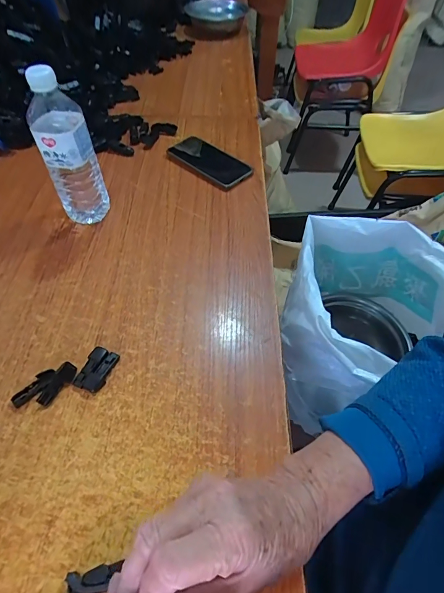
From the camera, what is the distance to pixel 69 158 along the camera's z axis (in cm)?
48.3

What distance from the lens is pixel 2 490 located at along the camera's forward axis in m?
0.344

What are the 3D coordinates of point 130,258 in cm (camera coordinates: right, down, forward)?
(-13.5, -5.6, 53.0)

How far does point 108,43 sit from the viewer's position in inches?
36.33

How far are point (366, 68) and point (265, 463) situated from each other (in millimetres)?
1519

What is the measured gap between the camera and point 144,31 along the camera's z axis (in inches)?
38.82

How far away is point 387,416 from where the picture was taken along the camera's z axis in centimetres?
28.9

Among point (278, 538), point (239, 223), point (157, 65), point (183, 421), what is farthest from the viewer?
point (157, 65)

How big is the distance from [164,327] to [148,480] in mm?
177

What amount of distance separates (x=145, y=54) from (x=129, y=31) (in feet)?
0.243

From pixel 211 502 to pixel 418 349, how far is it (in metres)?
0.232

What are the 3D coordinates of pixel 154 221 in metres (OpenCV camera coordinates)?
(-0.108, -0.119, 0.575)

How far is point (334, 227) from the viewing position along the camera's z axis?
62.4cm

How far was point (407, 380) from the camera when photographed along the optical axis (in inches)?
12.21

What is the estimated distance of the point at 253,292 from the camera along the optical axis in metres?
0.496

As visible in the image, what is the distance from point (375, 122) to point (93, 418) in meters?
1.150

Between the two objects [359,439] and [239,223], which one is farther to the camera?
[239,223]

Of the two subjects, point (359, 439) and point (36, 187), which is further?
point (36, 187)

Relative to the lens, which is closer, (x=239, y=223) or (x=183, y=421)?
(x=183, y=421)

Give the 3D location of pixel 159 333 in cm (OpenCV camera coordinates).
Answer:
(-7.8, 4.7, 45.1)

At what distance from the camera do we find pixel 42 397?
39.2 cm

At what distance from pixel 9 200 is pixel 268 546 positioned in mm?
628

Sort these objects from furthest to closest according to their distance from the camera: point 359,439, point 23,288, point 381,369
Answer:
1. point 23,288
2. point 381,369
3. point 359,439
